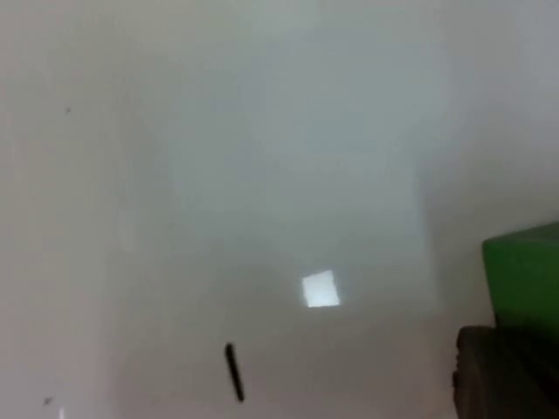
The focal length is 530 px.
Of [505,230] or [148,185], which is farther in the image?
[505,230]

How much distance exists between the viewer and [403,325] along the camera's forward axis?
0.124m

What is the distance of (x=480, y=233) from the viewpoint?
12.9 centimetres

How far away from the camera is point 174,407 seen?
111 millimetres

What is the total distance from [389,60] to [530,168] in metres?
0.044

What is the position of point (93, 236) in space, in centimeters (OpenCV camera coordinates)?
(-3.8, 0.4, 10.8)

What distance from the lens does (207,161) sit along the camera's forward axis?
0.114 metres

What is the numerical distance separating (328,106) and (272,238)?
0.033m

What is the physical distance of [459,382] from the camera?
0.118 m

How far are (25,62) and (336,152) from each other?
6.6cm

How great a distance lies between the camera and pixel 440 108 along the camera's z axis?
0.127 metres

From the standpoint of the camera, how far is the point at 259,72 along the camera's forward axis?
117 millimetres

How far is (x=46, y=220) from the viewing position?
0.106 metres

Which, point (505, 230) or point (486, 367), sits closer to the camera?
point (486, 367)

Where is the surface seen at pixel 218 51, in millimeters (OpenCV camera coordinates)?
(-14, -36, 115)

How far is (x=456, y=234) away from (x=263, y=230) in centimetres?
4.7

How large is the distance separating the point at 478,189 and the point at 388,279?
0.031 m

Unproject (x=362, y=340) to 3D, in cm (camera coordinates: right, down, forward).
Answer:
(1.8, 2.7, 12.1)

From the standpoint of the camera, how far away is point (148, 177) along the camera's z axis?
111mm

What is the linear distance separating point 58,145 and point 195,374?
5.4 cm
